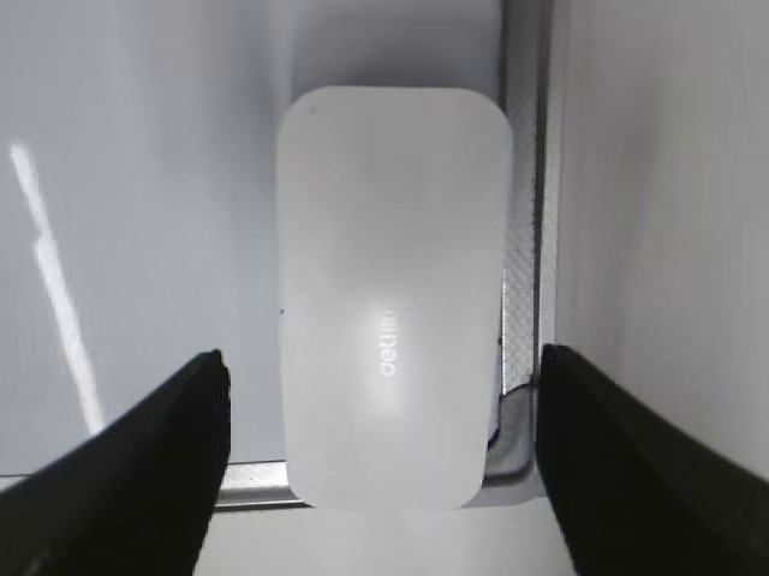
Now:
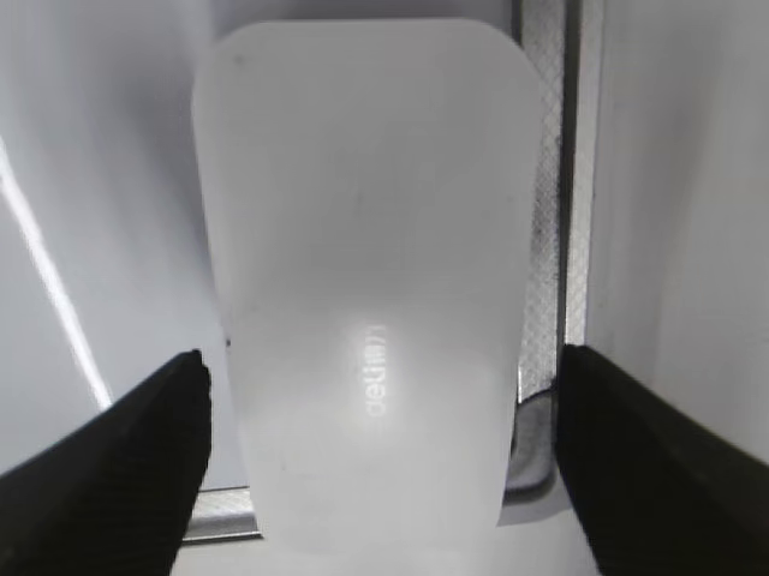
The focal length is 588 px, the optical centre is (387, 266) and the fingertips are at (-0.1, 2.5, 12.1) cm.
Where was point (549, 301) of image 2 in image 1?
[527, 307]
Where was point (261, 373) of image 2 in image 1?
[304, 339]
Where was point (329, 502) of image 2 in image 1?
[347, 454]
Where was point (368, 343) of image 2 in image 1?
[384, 317]
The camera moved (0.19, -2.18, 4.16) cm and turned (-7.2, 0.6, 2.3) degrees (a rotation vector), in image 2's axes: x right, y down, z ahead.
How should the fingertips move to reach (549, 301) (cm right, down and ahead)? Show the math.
In image 1: (527, 307)
Lens distortion: small
Corrected for the turn = (527, 307) rotated by (7.2, -0.6, -2.3) degrees = (521, 228)
Disparity in y = 228 - 301 = -73 px
Pixels from centre = 228 - 266 = -38 px
Depth = (focal length * move down - pixels from centre * move ahead) / disparity = (588 * (-2.18) - (-38) * 4.16) / (-73) = (-1281.84 - (-158.08)) / (-73) = -1123.76 / (-73) = 15.4 cm
Right of the camera = (x - centre x) * depth / focal length = (549 - 387) * 15.4 / 588 = 4.2 cm
Down from the camera = (y - centre y) * depth / focal length = (301 - 266) * 15.4 / 588 = 0.9 cm
Offset = (right, down, depth) - fingertips = (4.2, 0.9, 15.4) - (-0.1, 2.5, 12.1) = (4.3, -1.6, 3.3) cm
Would the fingertips close on that exact spot? no
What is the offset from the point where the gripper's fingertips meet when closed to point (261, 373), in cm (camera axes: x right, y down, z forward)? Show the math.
In image 1: (304, 339)
Lens distortion: small
Corrected for the turn = (304, 339) rotated by (7.2, -0.6, -2.3) degrees = (300, 268)
Disparity in y = 268 - 373 = -105 px
Pixels from centre = 268 - 266 = 2 px
Depth = (focal length * move down - pixels from centre * move ahead) / disparity = (588 * (-2.18) - 2 * 4.16) / (-105) = (-1281.84 - 8.32) / (-105) = -1290.16 / (-105) = 12.3 cm
Right of the camera = (x - centre x) * depth / focal length = (261 - 387) * 12.3 / 588 = -2.6 cm
Down from the camera = (y - centre y) * depth / focal length = (373 - 266) * 12.3 / 588 = 2.2 cm
Offset = (right, down, depth) - fingertips = (-2.6, 2.2, 12.3) - (-0.1, 2.5, 12.1) = (-2.5, -0.3, 0.2) cm
Would the fingertips close on that exact spot? maybe
